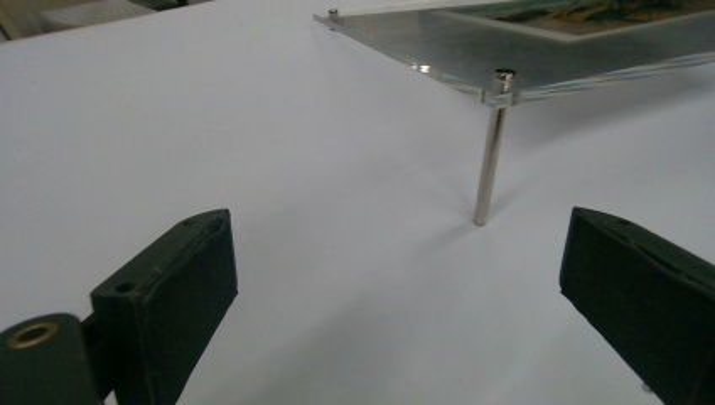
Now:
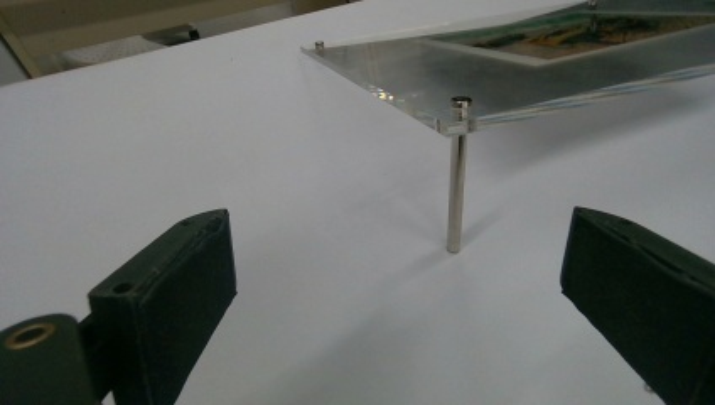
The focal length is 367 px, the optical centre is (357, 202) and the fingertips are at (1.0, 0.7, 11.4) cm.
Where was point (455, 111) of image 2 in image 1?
[498, 83]
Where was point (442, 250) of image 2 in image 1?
[469, 223]
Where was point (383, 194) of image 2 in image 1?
[409, 167]
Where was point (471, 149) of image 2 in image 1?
[509, 122]
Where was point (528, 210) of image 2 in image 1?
[551, 186]
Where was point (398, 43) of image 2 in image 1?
[417, 14]
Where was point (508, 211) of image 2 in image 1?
[532, 187]
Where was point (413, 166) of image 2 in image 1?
[438, 139]
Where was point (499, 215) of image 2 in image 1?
[524, 190]
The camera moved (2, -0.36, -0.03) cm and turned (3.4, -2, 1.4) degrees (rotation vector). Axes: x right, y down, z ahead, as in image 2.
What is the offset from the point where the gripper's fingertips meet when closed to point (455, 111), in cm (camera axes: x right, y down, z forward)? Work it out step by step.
In image 1: (498, 83)
Lens distortion: small
Without the rotation = (498, 83) rotated by (-3.4, 2, -1.4) degrees = (508, 102)
Parallax in x = 508 - 455 = 53 px
Pixels from centre = 508 - 357 = 151 px
Depth = (focal length × move right - pixels from centre × move ahead) / parallax = (367 × 2 - 151 × (-0.03)) / 53 = (734 - (-4.53)) / 53 = 738.53 / 53 = 13.9 cm
Right of the camera = (x - centre x) × depth / focal length = (455 - 357) × 13.9 / 367 = 3.7 cm
Down from the camera = (y - centre y) × depth / focal length = (111 - 202) × 13.9 / 367 = -3.4 cm
Offset = (right, down, depth) - fingertips = (3.7, -3.4, 13.9) - (1.0, 0.7, 11.4) = (2.7, -4.1, 2.5) cm
Would the fingertips close on that exact spot? no
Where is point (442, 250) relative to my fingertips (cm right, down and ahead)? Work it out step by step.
In image 1: (469, 223)
Lens distortion: small
Without the rotation = (469, 223) rotated by (-3.4, 2, -1.4) degrees = (485, 242)
Parallax in x = 485 - 442 = 43 px
Pixels from centre = 485 - 357 = 128 px
Depth = (focal length × move right - pixels from centre × move ahead) / parallax = (367 × 2 - 128 × (-0.03)) / 43 = (734 - (-3.84)) / 43 = 737.84 / 43 = 17.2 cm
Right of the camera = (x - centre x) × depth / focal length = (442 - 357) × 17.2 / 367 = 4.0 cm
Down from the camera = (y - centre y) × depth / focal length = (250 - 202) × 17.2 / 367 = 2.2 cm
Offset = (right, down, depth) - fingertips = (4.0, 2.2, 17.2) - (1.0, 0.7, 11.4) = (3.0, 1.5, 5.8) cm
Would the fingertips close on that exact spot? no
